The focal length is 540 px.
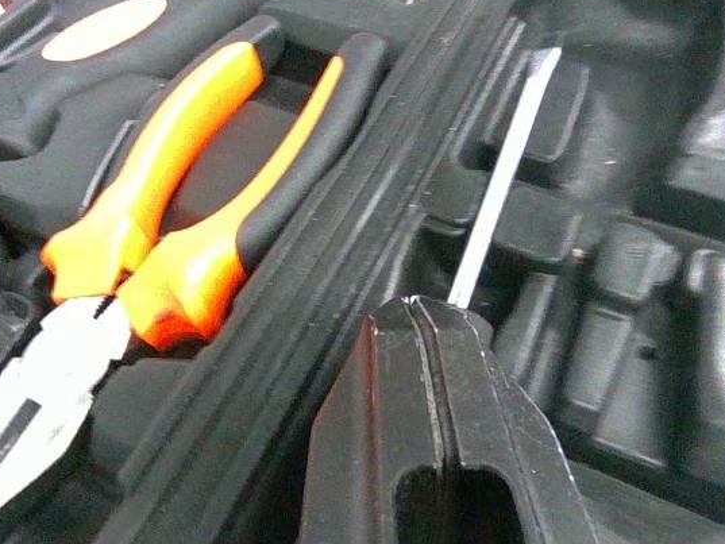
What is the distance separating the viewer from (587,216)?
0.109 m

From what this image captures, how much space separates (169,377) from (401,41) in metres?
0.102

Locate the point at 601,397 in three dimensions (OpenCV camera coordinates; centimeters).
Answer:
(4.0, 2.1, 8.8)

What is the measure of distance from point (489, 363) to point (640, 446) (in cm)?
3.6

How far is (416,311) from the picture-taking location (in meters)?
0.088

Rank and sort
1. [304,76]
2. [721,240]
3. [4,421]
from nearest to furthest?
1. [4,421]
2. [721,240]
3. [304,76]

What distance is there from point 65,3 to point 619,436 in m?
0.180

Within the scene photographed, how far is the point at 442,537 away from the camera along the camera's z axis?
60mm

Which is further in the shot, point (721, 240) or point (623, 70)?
point (623, 70)

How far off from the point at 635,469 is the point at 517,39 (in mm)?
106

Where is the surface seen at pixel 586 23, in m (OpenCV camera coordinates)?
(0.063, -0.070, 0.151)

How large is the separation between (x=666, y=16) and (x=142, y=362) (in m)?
0.163

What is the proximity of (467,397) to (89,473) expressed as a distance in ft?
0.213

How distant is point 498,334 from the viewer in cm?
10.1

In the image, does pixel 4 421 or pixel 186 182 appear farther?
pixel 186 182

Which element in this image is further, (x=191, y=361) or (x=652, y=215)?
(x=652, y=215)

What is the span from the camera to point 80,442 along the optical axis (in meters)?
0.086

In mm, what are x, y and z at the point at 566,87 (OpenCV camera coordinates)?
(51, -46, 133)

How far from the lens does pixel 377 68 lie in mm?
130

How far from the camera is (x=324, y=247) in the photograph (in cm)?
10.0

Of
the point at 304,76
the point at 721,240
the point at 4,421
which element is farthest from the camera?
the point at 304,76

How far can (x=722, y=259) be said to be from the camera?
10.1cm

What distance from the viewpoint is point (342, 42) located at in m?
0.141
